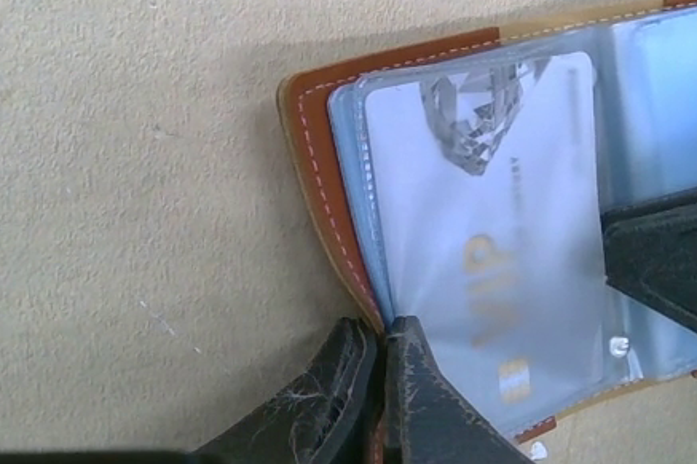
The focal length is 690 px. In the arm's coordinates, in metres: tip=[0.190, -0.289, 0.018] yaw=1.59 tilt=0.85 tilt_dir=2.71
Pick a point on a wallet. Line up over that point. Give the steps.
Wallet: pixel (594, 109)
Spot straight below the gripper: (365, 324)
Error right in the picture ≈ 0.047 m
Error up in the picture ≈ 0.049 m
Picture right, in the arm's axes = (cos(yaw), sin(yaw)) = (cos(1.59), sin(1.59)) = (-0.019, 1.000)
Picture up, in the arm's axes = (-sin(yaw), cos(yaw)) = (-1.000, -0.019)
Move = error right * picture right + error up * picture up = 0.047 * (-0.019, 1.000) + 0.049 * (-1.000, -0.019) = (-0.050, 0.046) m
Goal = tip + move = (0.190, -0.289) + (-0.050, 0.046) = (0.140, -0.243) m
Distance to move = sqrt((-0.050)^2 + 0.046^2) = 0.068 m
Already lined up (within 0.02 m)? 0.068 >= 0.02, so no
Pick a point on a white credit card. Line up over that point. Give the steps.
White credit card: pixel (480, 133)
Spot straight below the gripper: (365, 324)
Error right in the picture ≈ 0.018 m
Error up in the picture ≈ 0.043 m
Picture right, in the arm's axes = (cos(yaw), sin(yaw)) = (cos(1.59), sin(1.59)) = (-0.019, 1.000)
Picture up, in the arm's axes = (-sin(yaw), cos(yaw)) = (-1.000, -0.019)
Move = error right * picture right + error up * picture up = 0.018 * (-0.019, 1.000) + 0.043 * (-1.000, -0.019) = (-0.043, 0.017) m
Goal = tip + move = (0.190, -0.289) + (-0.043, 0.017) = (0.147, -0.272) m
Distance to move = sqrt((-0.043)^2 + 0.017^2) = 0.046 m
Already lined up (within 0.02 m)? 0.046 >= 0.02, so no
